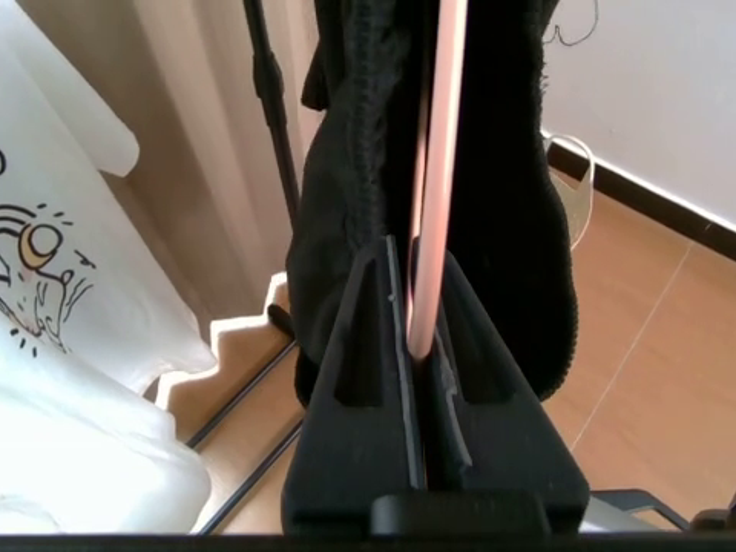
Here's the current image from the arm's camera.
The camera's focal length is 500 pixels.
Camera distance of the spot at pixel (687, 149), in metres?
1.276 m
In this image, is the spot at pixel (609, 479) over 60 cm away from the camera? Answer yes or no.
yes
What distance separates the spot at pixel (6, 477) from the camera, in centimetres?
40.3 cm
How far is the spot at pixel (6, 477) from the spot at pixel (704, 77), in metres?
1.434 m
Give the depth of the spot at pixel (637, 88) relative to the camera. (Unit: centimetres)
124.9 cm
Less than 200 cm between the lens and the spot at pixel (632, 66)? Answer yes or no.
yes
